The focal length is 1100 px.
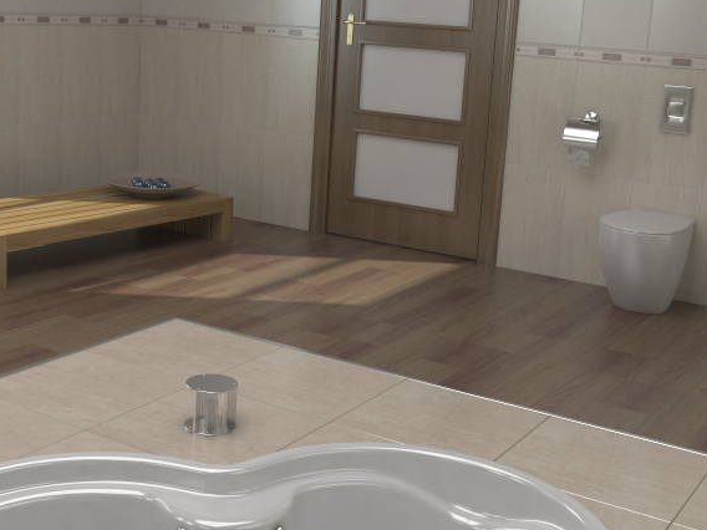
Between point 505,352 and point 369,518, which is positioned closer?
point 369,518

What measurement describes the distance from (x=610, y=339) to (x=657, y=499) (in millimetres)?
1417

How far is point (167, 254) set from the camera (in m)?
5.17

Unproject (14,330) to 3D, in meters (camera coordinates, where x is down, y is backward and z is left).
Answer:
(0.23, -3.93, 1.22)

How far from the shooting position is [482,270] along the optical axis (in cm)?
525

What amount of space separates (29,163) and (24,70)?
49 cm

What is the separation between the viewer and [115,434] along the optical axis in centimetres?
310

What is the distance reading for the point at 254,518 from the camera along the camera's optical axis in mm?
2782

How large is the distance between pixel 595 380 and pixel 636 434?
474mm

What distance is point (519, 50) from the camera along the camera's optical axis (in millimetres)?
5094

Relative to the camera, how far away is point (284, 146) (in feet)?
19.2

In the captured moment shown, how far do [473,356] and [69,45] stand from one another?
301cm

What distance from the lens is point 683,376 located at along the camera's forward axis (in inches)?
155

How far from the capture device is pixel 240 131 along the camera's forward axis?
5.98 meters

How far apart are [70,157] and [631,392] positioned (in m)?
3.44

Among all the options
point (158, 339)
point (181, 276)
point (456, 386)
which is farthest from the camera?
point (181, 276)

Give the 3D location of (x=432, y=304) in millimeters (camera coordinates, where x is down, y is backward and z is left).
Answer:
(161, -4623, -327)

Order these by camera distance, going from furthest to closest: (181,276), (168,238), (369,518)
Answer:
(168,238) > (181,276) > (369,518)

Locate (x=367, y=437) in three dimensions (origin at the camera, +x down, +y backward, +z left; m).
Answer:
(0.49, -3.21, -0.04)

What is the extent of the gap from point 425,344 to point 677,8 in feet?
6.17

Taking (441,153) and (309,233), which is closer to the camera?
(441,153)

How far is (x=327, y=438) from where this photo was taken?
3.18 metres
